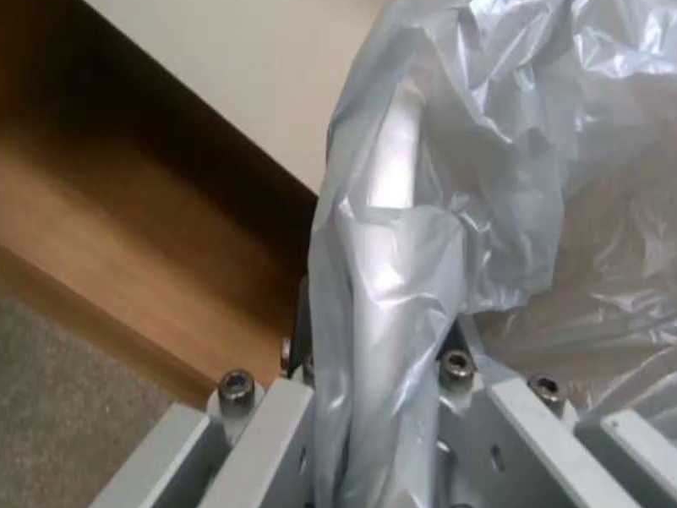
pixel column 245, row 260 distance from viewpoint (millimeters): 520
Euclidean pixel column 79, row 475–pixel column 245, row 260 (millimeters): 245
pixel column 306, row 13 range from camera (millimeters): 242
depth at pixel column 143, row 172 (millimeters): 490
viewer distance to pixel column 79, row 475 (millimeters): 356
